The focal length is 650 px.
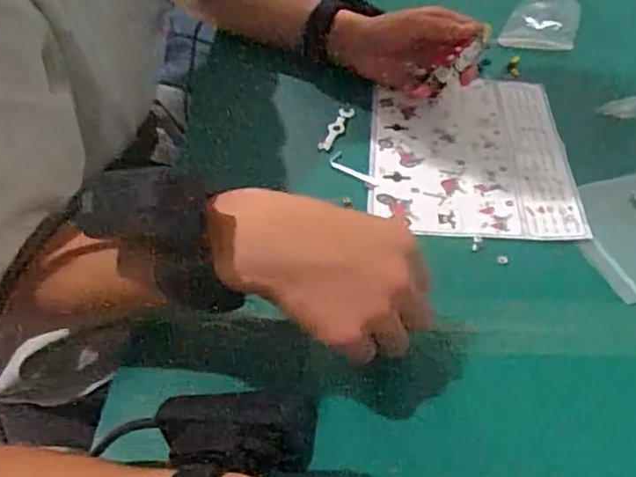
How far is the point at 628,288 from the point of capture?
45.1 cm

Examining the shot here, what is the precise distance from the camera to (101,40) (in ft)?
1.577

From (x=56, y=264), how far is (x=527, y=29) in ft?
1.851

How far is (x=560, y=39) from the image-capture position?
2.277 feet

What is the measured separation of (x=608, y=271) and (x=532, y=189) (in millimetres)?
94

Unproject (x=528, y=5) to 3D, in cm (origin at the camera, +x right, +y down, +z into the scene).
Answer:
(24.0, -26.5, 73.3)

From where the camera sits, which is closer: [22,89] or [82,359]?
[22,89]

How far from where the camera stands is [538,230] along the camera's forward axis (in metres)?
0.492

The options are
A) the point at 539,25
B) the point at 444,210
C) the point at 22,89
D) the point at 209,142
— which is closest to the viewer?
the point at 22,89

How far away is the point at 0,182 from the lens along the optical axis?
0.335 m

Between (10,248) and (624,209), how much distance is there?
43.9cm

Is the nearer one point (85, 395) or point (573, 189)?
point (573, 189)

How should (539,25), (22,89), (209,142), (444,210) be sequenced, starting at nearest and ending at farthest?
(22,89), (444,210), (209,142), (539,25)

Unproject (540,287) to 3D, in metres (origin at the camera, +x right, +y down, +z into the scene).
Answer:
(0.157, 0.035, 0.454)

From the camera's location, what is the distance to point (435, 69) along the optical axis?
21.87 inches

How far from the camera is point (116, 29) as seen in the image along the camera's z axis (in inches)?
19.17

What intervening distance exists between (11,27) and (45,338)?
0.953 feet

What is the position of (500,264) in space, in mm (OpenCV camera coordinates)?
(133, 19, 468)

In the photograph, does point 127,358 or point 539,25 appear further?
point 539,25

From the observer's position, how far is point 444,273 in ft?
1.512

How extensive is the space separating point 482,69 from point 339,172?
22.6cm

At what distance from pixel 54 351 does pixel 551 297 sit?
39.3 cm

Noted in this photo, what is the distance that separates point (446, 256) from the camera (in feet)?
1.553
